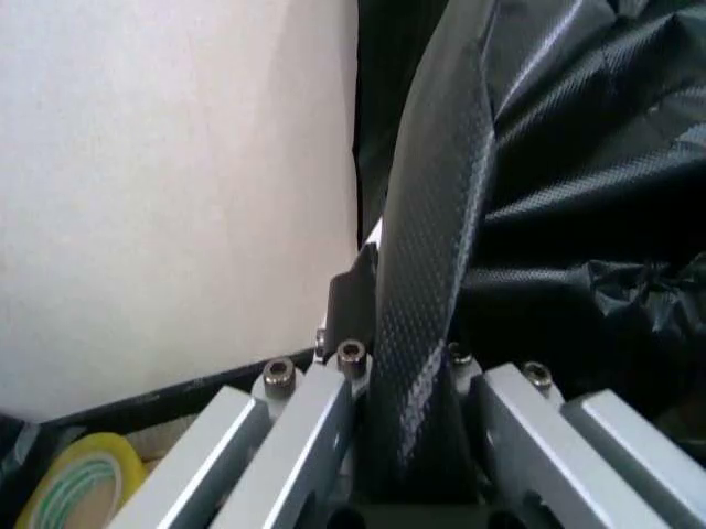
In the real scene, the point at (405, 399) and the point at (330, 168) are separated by 34.4 cm, point to point.
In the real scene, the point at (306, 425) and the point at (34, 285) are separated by 44.8 cm, point to point.
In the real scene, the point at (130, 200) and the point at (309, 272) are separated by 21.0 cm, point to point.
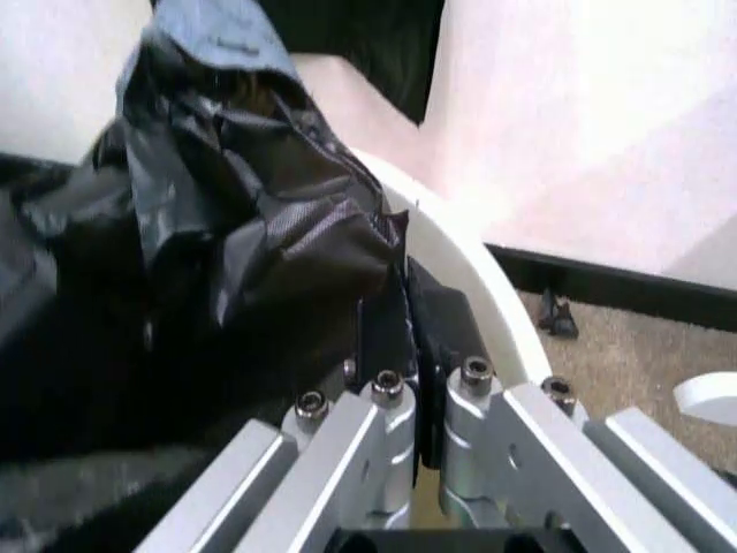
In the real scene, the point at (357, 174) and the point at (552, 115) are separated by 33.4 cm, point to point.
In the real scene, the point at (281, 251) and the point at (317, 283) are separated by 1.6 cm, point to point.
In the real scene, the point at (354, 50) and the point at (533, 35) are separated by 17.5 cm, point to point.
